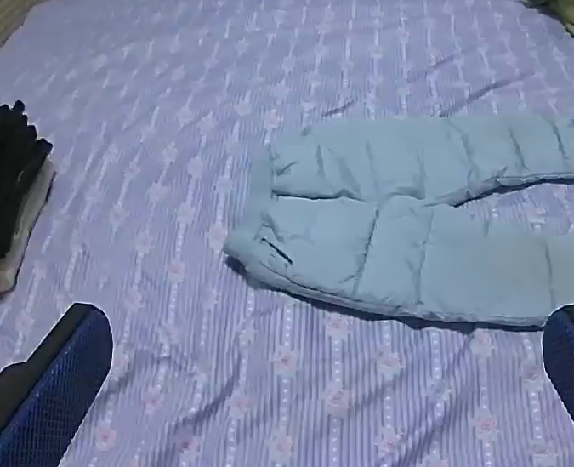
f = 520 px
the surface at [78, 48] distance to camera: 1075 mm
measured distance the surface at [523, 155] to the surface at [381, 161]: 197 mm
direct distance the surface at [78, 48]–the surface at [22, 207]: 567 mm
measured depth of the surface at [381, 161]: 667 mm
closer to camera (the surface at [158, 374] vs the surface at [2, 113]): The surface at [158, 374]
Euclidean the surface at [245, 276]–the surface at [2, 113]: 444 mm
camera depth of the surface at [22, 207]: 671 mm
